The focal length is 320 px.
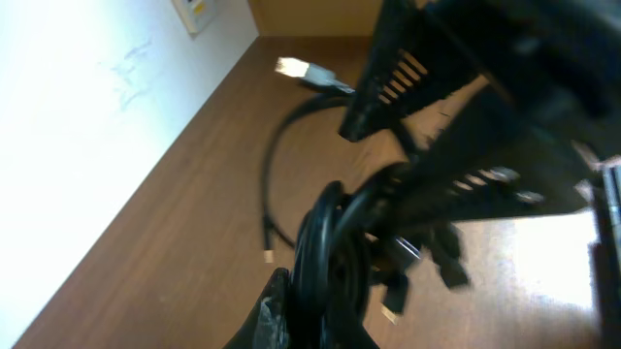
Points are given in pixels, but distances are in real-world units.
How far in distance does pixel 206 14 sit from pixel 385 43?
0.685 m

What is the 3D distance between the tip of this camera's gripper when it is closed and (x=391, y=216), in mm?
51

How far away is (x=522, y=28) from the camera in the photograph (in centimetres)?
8.9

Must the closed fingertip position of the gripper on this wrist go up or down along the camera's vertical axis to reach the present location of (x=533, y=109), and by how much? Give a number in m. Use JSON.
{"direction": "up", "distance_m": 0.051}

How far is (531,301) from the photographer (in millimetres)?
366

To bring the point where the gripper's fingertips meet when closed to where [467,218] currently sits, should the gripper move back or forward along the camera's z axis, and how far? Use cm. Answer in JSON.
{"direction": "forward", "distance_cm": 3.2}

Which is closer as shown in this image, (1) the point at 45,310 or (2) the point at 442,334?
(2) the point at 442,334

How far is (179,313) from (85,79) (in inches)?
15.68

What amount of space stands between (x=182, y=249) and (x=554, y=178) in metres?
0.519

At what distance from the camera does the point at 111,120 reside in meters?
0.551

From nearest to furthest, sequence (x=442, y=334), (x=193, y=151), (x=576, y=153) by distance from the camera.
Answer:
(x=576, y=153) < (x=442, y=334) < (x=193, y=151)

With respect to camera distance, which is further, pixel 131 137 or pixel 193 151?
pixel 193 151

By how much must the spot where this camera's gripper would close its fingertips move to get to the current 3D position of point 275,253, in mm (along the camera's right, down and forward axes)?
(-53, 84, 379)

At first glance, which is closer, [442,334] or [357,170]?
[442,334]

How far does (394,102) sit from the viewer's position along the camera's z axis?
171 mm

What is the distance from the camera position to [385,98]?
16.9cm

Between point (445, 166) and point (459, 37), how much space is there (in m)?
0.044

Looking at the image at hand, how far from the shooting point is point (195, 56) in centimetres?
70.3

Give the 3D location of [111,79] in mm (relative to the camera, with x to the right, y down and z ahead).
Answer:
(-346, -167, 540)

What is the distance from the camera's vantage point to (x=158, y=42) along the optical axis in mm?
613

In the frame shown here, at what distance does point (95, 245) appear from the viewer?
556 mm

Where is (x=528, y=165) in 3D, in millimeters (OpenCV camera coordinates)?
(65, -3, 93)

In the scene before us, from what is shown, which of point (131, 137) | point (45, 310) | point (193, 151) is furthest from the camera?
point (193, 151)

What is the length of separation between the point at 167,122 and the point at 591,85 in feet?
2.295

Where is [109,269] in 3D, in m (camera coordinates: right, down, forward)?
(-0.335, 0.157, 0.519)

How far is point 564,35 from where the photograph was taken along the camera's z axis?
0.080m

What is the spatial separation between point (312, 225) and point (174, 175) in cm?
59.7
